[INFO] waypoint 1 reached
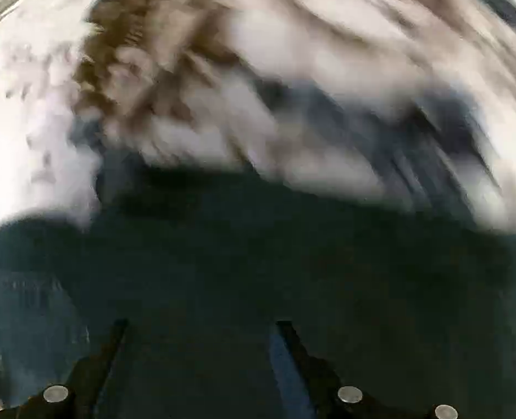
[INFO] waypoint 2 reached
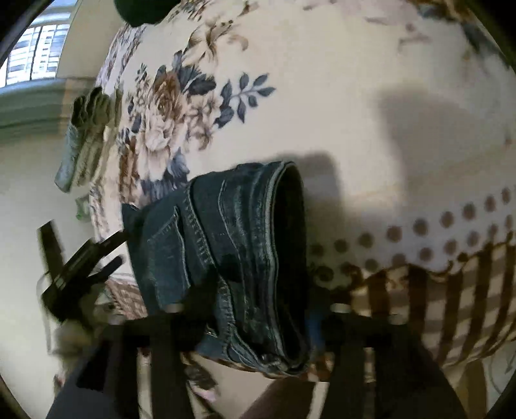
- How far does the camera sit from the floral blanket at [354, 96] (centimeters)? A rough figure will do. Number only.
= 9
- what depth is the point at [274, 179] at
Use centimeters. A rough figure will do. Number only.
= 9
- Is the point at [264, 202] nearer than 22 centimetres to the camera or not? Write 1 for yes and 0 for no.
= 1
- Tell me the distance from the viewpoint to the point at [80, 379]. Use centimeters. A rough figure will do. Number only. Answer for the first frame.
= 7
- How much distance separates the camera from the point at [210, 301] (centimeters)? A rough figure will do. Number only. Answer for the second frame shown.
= 9
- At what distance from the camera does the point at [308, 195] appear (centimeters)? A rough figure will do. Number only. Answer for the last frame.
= 12
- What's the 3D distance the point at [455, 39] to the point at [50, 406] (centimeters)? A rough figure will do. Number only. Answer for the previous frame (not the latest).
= 17
